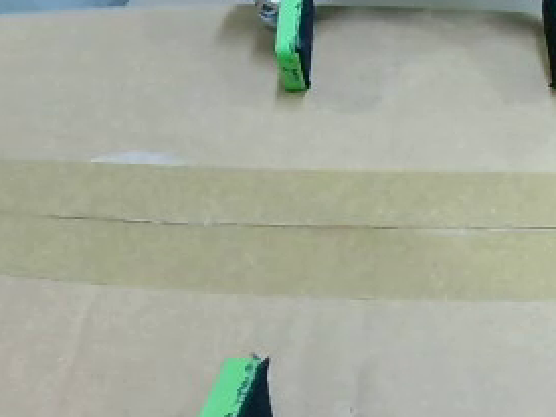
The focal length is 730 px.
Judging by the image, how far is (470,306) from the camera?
0.571ft

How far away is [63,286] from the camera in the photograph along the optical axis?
0.626ft

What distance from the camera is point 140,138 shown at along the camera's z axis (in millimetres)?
235

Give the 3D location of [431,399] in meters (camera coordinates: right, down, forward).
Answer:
(0.032, 0.042, 0.153)

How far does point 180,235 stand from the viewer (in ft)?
0.66

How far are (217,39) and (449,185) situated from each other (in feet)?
0.40

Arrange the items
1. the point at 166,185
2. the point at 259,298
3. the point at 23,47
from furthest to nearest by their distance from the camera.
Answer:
1. the point at 23,47
2. the point at 166,185
3. the point at 259,298

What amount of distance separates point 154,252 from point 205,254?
0.047 feet

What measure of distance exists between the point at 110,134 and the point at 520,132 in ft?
0.43

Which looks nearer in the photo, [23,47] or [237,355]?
[237,355]

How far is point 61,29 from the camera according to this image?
0.970 ft

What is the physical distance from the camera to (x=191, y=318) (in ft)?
0.58

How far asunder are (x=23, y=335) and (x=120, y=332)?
27 mm

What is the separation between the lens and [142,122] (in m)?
0.24

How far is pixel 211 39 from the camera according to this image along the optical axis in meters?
0.28

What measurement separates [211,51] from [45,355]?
0.14m

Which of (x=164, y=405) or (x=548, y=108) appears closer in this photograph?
(x=164, y=405)

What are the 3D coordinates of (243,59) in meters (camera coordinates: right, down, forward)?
(-0.014, -0.055, 0.268)

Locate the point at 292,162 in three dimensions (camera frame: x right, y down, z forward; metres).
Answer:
(0.004, -0.014, 0.222)

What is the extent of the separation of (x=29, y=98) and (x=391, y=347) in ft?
0.55

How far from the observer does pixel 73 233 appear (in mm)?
205

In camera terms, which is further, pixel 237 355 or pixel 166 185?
pixel 166 185

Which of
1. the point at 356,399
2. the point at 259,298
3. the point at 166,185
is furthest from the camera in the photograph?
the point at 166,185
